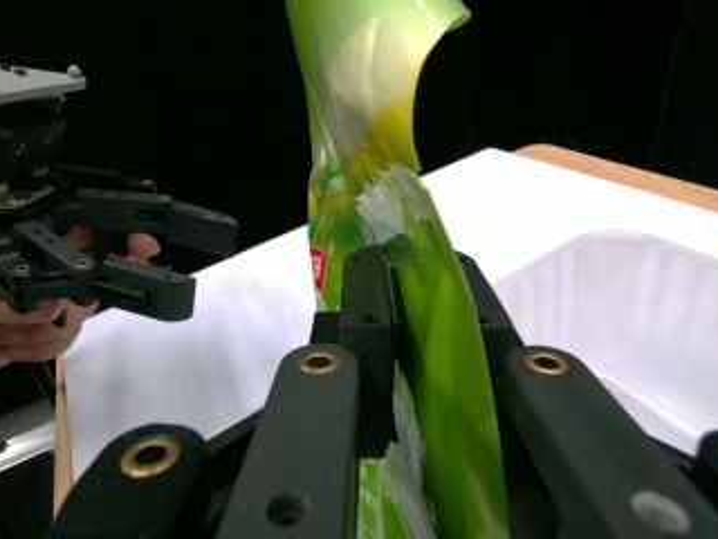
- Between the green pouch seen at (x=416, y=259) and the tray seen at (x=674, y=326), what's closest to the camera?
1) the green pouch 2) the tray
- 1) the green pouch
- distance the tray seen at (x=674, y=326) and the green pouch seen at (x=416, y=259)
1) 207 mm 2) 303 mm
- 1) 207 mm
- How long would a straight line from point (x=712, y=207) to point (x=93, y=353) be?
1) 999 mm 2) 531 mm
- 2) 531 mm
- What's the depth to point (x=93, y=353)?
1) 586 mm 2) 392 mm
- 2) 392 mm
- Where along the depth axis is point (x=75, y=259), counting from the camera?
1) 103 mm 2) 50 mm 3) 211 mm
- 3) 211 mm
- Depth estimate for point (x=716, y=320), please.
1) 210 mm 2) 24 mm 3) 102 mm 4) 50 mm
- 1) 210 mm
